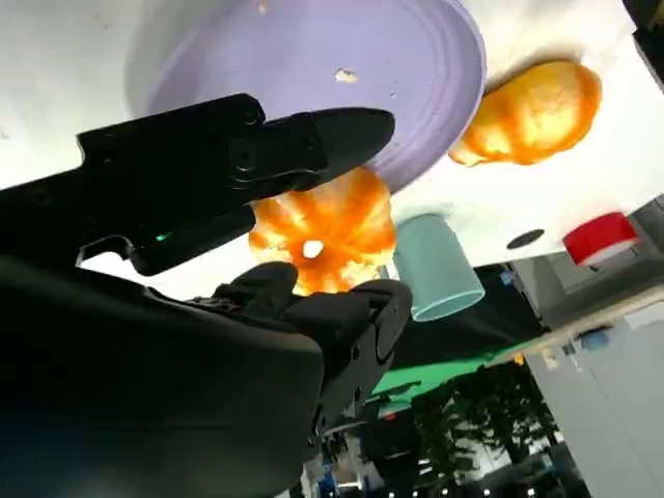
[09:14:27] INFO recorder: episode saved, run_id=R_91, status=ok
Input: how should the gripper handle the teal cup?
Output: Grip it gently around the sides so it doesn't tip or get squashed.
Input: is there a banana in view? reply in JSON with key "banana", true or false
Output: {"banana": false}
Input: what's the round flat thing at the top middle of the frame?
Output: a purple plate
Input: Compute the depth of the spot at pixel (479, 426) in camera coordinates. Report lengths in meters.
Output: 3.906 m.
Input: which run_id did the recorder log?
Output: R_91
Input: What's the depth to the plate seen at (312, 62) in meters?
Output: 0.215 m.
